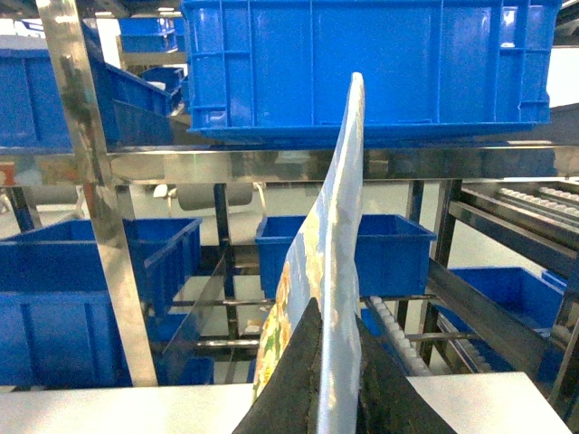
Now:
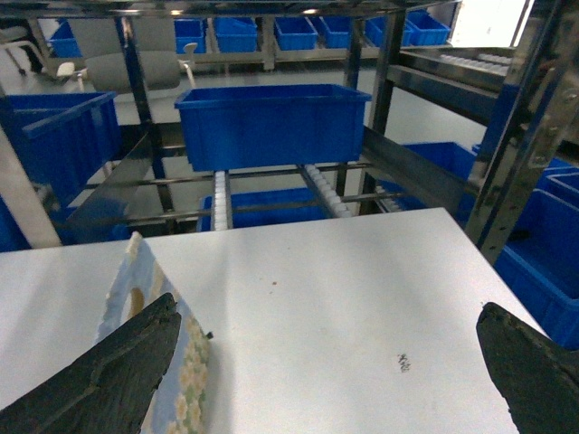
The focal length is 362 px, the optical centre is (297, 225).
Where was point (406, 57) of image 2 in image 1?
[467, 195]
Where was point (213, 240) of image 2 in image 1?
hidden
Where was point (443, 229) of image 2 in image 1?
[528, 402]
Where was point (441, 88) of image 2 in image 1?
[506, 231]
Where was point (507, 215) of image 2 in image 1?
out of view
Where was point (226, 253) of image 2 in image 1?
hidden
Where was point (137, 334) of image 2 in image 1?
on the gripper
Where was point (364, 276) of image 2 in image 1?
out of view
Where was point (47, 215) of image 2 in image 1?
[151, 360]
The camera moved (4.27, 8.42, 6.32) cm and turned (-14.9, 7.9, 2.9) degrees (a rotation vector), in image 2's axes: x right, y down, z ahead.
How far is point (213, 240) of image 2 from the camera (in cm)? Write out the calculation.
Same point in image 1: hidden, so can't triangulate
Estimated depth ≈ 49.5 cm
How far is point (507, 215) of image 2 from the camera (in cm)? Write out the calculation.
Same point in image 1: out of view, so can't triangulate
Estimated depth ≈ 63.2 cm
